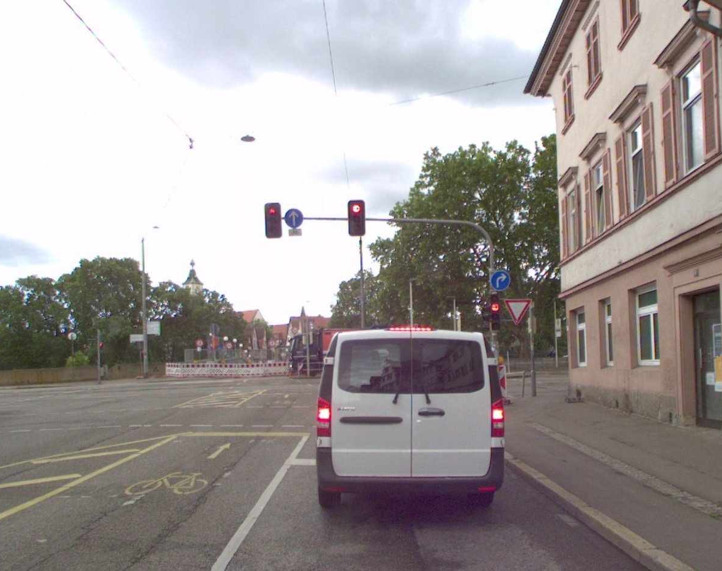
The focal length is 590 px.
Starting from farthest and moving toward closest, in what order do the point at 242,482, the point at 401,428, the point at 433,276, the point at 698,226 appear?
1. the point at 433,276
2. the point at 698,226
3. the point at 242,482
4. the point at 401,428

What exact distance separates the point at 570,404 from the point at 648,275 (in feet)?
15.7

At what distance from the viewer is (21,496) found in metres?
6.65

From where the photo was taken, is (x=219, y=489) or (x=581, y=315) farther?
(x=581, y=315)

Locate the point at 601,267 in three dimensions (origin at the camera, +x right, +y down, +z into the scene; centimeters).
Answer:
(644, -41, 1575)

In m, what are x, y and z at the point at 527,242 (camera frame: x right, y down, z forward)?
(13.04, -3.16, 46.44)

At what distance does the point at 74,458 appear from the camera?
9.16 metres

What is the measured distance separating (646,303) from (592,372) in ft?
11.3

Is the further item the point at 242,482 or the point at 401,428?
the point at 242,482

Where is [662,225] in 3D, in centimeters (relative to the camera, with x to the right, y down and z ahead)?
(615, -115, 1209)

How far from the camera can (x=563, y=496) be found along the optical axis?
5996 millimetres

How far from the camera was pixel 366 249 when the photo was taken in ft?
154

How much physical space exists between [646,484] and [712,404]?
563 cm

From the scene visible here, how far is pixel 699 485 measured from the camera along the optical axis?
650 centimetres

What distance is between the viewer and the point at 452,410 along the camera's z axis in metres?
5.43

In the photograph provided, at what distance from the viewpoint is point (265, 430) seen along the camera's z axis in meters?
12.3

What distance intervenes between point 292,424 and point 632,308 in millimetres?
8487

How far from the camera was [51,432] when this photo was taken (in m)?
12.8

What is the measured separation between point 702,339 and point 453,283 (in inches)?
1243

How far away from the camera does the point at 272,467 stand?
27.0 ft

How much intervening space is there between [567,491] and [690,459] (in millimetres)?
2999

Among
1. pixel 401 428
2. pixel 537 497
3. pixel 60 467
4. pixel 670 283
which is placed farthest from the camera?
pixel 670 283

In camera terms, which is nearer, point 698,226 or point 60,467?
point 60,467
